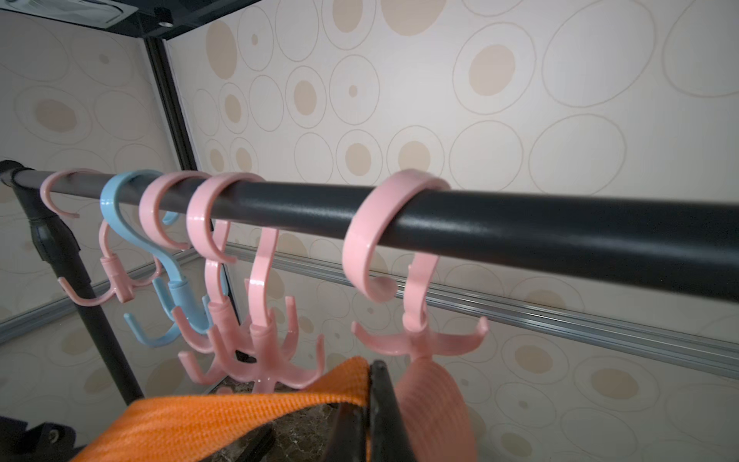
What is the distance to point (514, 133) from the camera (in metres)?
0.37

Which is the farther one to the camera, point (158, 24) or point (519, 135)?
point (158, 24)

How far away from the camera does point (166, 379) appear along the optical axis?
758mm

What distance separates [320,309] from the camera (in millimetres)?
707

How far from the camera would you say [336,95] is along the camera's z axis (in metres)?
0.47

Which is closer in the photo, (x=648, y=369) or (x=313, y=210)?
(x=313, y=210)

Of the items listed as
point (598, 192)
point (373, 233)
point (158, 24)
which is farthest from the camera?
point (158, 24)

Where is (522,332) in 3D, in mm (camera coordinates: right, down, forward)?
(275, 170, 460)

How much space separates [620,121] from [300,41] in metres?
0.50

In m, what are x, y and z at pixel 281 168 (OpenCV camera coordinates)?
(-0.200, -0.131, 0.597)

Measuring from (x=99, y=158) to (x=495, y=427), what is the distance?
1.05 meters

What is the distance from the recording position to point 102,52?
0.57 m

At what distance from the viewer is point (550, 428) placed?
0.50 meters

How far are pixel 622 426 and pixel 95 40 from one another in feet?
4.08

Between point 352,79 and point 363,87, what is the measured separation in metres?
0.02

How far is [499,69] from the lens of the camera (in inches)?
13.79

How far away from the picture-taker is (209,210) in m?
0.10
